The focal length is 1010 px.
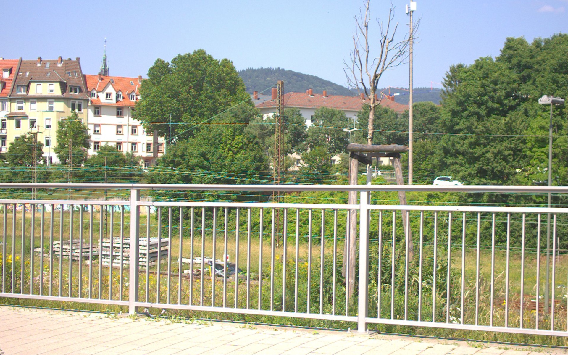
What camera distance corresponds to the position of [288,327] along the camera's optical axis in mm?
9835

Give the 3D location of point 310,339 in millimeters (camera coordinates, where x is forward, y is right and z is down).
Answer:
(8921, 253, 1445)

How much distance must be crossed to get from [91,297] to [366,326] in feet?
11.5

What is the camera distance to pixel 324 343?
8740 mm

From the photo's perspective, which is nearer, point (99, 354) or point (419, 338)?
point (99, 354)

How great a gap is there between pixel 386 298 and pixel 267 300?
1762 millimetres

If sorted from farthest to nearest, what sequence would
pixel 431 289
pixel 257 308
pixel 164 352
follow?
pixel 257 308 > pixel 431 289 > pixel 164 352

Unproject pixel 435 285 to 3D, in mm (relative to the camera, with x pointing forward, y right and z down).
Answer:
(11016, 1668, 1205)

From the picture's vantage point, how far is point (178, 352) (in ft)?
27.3

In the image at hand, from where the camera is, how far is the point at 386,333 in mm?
9226

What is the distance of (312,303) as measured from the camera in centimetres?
1075

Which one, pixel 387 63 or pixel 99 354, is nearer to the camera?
pixel 99 354

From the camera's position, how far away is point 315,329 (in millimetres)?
9750

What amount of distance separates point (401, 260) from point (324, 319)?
193cm

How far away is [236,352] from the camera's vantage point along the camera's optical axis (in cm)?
830

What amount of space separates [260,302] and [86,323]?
231cm

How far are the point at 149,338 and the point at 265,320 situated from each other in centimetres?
221

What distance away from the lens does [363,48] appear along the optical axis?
425 inches

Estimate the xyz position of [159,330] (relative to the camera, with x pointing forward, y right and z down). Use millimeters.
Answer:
(9464, -1142, 1451)

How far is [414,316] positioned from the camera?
9.68 meters

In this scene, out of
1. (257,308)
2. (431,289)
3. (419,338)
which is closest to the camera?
(419,338)

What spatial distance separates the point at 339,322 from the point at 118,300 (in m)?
3.49

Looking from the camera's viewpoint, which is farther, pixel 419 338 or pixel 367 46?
pixel 367 46
